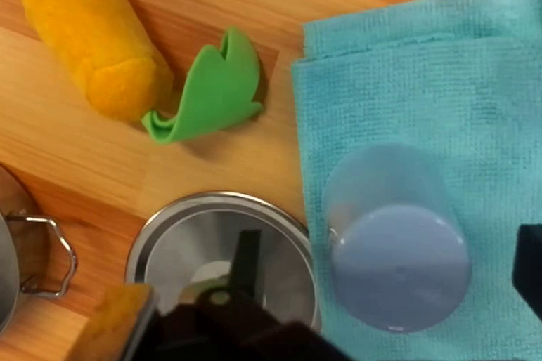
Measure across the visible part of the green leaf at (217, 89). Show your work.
True size ≈ 5.1 cm
Endpoints: (151, 137), (259, 60)
Size in the image = √((259 - 151)² + (137 - 60)²) = 133 px
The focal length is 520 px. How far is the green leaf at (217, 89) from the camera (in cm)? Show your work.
Distance from the camera = focal length · true size / size in the image = 520 · 5.1 / 133 = 19.9 cm
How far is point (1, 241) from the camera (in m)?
0.247
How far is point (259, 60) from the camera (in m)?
0.213
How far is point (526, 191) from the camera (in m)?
0.193
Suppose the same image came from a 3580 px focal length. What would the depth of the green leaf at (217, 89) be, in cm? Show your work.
Distance from the camera = focal length · true size / size in the image = 3580 · 5.1 / 133 = 137.3 cm
